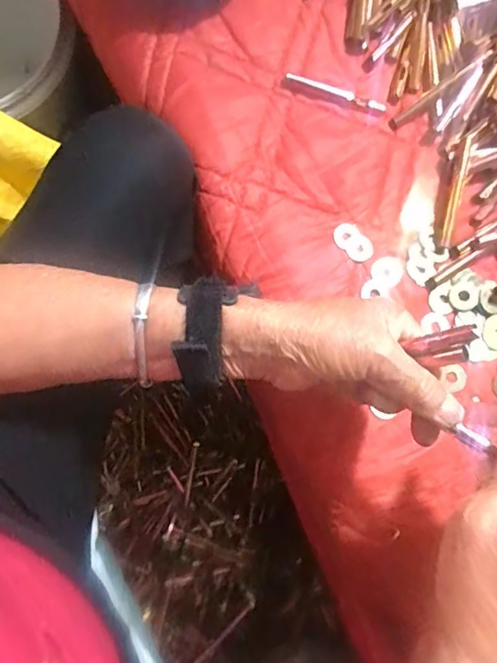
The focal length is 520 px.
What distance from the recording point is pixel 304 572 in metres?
0.792

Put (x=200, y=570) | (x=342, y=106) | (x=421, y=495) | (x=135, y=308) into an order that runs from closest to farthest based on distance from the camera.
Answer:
(x=135, y=308) < (x=421, y=495) < (x=342, y=106) < (x=200, y=570)

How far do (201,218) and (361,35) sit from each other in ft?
0.683

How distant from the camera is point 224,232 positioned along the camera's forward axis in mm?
407

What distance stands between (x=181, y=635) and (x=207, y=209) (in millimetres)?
600

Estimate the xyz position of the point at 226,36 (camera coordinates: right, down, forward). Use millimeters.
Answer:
(-19, -251, 420)

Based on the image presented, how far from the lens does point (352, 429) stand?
0.385 meters

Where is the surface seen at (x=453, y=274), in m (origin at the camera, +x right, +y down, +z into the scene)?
(0.161, -0.046, 0.417)

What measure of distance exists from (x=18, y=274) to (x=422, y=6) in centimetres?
39.5

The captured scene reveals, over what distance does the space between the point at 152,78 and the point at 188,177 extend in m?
0.101

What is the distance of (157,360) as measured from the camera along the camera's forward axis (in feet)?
1.056

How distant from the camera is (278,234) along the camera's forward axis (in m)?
0.406

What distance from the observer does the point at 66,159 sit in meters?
0.360

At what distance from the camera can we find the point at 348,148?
42.5cm

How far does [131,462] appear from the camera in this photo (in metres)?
0.716

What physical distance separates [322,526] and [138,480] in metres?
0.363

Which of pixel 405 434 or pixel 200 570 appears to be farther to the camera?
pixel 200 570

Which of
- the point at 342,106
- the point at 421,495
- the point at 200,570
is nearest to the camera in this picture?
the point at 421,495

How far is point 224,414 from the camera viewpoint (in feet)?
2.515

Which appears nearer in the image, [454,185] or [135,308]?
[135,308]

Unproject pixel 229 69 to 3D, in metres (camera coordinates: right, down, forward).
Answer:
(-0.017, -0.222, 0.422)

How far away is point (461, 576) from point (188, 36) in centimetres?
42.4
